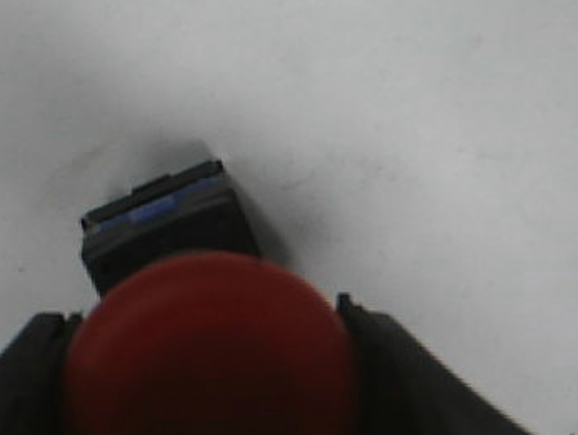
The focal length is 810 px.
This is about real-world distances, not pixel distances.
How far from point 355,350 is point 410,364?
0.015 m

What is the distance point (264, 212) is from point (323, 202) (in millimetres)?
14

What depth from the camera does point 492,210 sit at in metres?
0.190

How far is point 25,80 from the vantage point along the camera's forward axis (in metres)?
0.167

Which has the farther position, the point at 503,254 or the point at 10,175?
the point at 503,254

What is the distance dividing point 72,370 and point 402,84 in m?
0.105

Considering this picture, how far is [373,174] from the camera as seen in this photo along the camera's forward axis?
0.602 feet

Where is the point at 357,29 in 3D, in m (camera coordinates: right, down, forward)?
(0.015, -0.040, 0.176)

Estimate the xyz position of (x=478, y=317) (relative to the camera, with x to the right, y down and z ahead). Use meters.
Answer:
(0.043, 0.023, 0.195)

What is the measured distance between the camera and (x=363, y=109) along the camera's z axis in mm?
180

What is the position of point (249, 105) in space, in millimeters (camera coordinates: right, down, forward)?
(-9, -24, 176)

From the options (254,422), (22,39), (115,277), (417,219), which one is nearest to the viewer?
(254,422)

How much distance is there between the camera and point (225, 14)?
171 mm

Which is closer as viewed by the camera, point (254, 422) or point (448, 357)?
point (254, 422)

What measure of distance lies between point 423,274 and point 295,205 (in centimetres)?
3.4

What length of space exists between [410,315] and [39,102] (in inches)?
3.78

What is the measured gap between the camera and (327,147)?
0.181 meters

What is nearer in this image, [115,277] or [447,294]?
[115,277]

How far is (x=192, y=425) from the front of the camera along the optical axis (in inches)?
4.11

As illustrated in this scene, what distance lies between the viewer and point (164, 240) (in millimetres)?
144

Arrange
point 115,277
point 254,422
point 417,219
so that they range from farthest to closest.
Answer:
point 417,219 > point 115,277 > point 254,422

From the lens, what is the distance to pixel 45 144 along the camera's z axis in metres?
0.170
